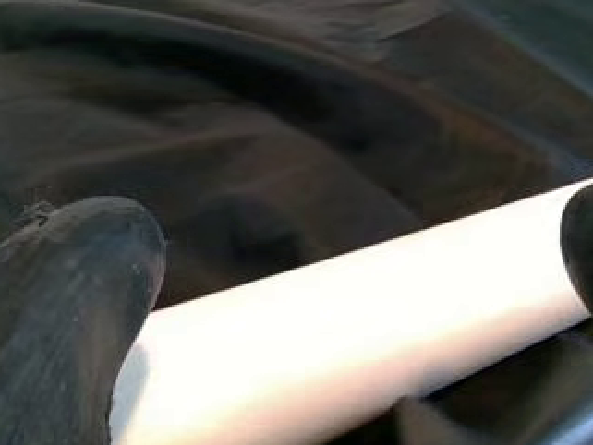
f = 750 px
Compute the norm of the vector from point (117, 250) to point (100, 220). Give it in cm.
0.4 cm

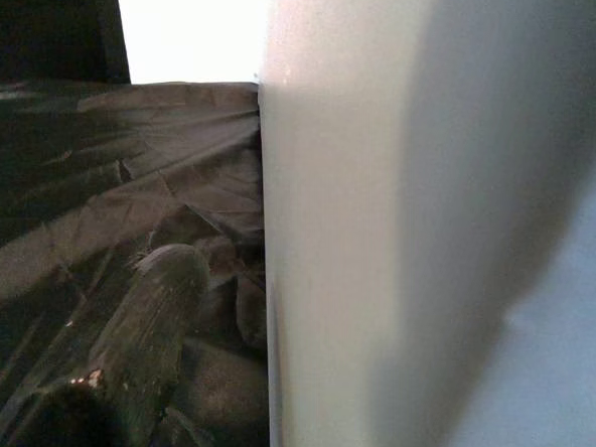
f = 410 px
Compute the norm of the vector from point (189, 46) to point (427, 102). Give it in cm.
58.5 cm

